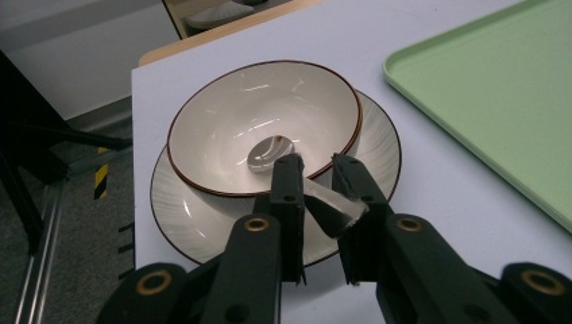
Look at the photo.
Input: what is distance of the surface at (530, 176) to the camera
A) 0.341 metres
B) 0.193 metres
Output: B) 0.193 metres
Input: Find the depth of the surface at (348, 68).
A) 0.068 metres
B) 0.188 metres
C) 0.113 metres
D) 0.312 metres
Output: D) 0.312 metres
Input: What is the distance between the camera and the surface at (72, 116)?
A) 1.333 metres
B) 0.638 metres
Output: A) 1.333 metres
